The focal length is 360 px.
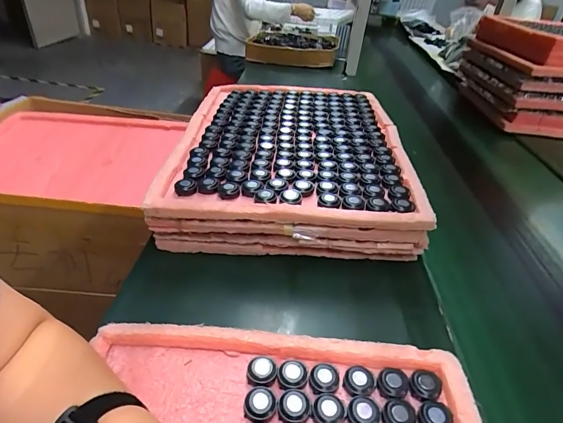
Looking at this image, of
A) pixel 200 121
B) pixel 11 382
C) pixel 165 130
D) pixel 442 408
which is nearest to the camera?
pixel 11 382

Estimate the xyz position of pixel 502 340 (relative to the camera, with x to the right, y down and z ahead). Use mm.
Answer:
(314, 182, 511)

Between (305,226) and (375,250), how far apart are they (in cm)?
11.1

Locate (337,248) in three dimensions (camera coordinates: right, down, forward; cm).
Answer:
(7.7, 5.1, 50.1)

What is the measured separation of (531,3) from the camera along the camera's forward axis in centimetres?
219.9

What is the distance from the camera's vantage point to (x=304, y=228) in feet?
1.534

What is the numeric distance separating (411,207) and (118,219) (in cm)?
52.1

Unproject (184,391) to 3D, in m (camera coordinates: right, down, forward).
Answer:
(-0.092, 0.170, 0.343)

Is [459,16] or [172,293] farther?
[459,16]

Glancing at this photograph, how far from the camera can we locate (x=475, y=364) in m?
0.474

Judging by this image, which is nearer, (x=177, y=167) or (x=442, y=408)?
(x=442, y=408)

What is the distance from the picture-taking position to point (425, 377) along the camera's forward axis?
1.157ft

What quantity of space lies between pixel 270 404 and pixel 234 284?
20.3 cm

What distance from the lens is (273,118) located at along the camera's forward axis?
70.2 cm

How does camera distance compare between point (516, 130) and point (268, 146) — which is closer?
point (268, 146)

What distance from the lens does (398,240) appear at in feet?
1.592

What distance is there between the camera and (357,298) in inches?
18.94

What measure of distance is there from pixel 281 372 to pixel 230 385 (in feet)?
0.166

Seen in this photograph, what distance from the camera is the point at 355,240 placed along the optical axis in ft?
1.594

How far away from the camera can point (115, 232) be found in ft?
2.293

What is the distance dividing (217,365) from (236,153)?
320 millimetres

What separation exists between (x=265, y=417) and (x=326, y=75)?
139.4cm

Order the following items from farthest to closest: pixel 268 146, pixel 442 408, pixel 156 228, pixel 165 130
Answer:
pixel 165 130 → pixel 268 146 → pixel 156 228 → pixel 442 408
